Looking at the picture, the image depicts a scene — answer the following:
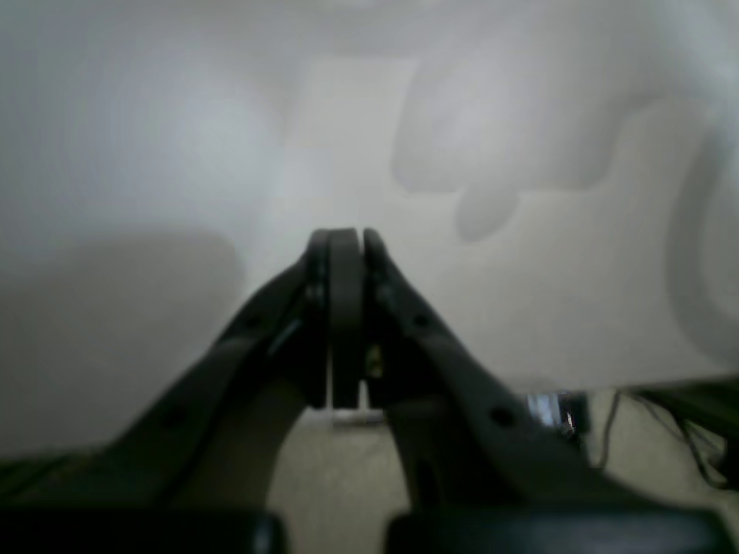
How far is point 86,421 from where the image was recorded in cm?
15.0

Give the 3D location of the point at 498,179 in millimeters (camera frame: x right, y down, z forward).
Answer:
(44, -34, 148)

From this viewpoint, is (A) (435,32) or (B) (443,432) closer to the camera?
(B) (443,432)

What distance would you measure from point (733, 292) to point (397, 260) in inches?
4.59

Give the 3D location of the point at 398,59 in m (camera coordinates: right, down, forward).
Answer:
(0.010, -0.076, 0.147)

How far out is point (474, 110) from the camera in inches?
5.81

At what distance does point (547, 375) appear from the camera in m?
0.151

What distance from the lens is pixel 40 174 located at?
0.148 m

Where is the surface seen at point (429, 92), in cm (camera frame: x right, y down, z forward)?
(2.1, -6.4, 14.7)

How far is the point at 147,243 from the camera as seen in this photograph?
0.149 meters

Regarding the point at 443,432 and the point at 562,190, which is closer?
the point at 443,432

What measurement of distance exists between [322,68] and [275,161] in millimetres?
36

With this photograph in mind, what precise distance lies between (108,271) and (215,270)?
0.134 feet

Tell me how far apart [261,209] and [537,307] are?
0.103 m

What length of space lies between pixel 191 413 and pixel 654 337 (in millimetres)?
155

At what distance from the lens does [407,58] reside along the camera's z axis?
5.78 inches

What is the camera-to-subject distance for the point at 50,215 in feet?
0.487

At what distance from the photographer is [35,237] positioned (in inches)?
5.85

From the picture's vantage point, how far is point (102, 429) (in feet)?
0.492

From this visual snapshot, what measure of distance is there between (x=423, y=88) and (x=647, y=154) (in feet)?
0.264
